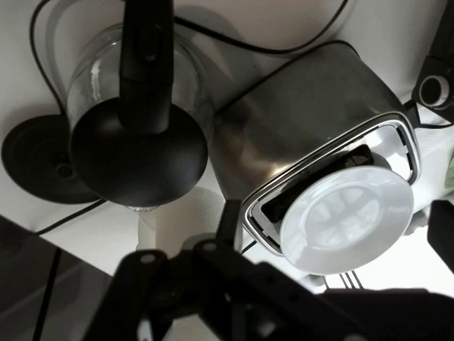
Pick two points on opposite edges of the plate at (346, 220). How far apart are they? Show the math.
Physical size ≈ 17.0 cm
Edges: (283, 256), (409, 184)
Size in pixels = √((409 − 283)² + (256 − 184)²) = 145 px
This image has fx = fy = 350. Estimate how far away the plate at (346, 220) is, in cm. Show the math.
Depth = focal length × physical size / size in pixels = 350 × 17.0 / 145 = 41.0 cm
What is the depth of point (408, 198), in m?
0.41
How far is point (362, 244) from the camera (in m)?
0.46
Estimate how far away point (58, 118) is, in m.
0.44
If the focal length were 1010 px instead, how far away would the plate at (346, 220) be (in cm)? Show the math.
Depth = focal length × physical size / size in pixels = 1010 × 17.0 / 145 = 118.4 cm
